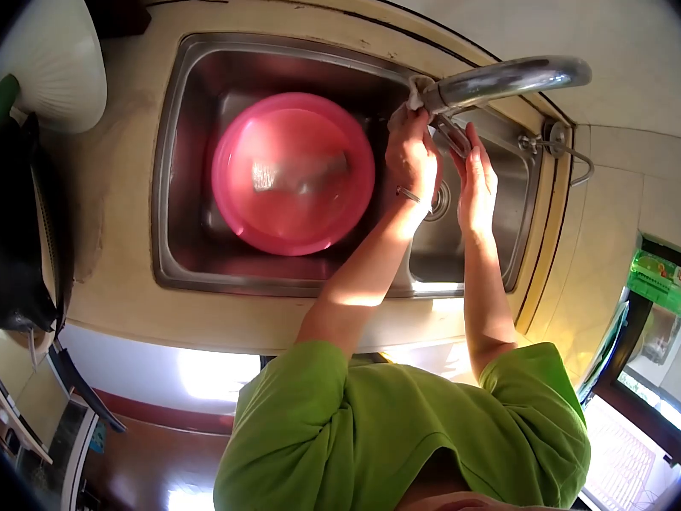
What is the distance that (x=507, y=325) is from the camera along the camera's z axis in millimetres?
313

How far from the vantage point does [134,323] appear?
310 millimetres

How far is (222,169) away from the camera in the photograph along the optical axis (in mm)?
409

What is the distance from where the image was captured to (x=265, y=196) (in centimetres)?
47.9

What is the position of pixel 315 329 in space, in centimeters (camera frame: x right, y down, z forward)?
(-2.9, 8.4, 29.0)

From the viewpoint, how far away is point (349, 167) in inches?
19.09

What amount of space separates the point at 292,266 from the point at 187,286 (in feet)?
0.683

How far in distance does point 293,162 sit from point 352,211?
0.144 metres

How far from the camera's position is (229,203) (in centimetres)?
43.8

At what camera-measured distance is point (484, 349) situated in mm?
322

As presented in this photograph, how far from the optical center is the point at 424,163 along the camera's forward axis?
0.287m

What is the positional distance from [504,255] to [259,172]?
1.882ft

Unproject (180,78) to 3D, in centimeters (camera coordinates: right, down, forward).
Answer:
(-22.5, -24.3, 25.1)

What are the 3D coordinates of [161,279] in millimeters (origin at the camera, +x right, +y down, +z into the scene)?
(-261, 37, 316)

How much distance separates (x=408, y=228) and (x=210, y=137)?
0.400 meters

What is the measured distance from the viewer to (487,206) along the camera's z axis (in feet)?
0.898
